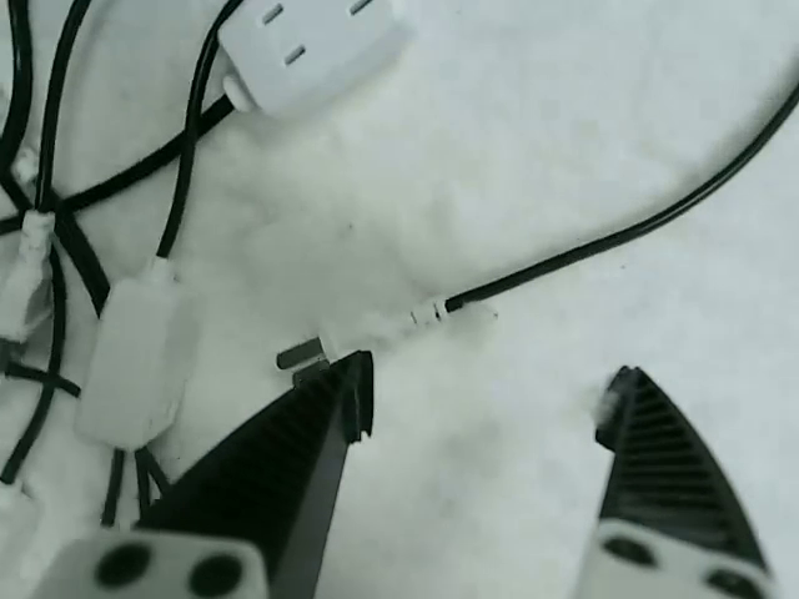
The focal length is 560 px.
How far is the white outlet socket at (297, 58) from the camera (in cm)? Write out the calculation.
True size ≈ 4.3 cm
Edge pixels: (230, 58), (387, 58)
Size in the image = 387 − 230 = 157 px
Depth = focal length × true size ÷ size in the image = 560 × 4.3 ÷ 157 = 15.3 cm
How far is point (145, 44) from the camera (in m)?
0.176
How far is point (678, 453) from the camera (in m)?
0.097
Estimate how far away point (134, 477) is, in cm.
20.1
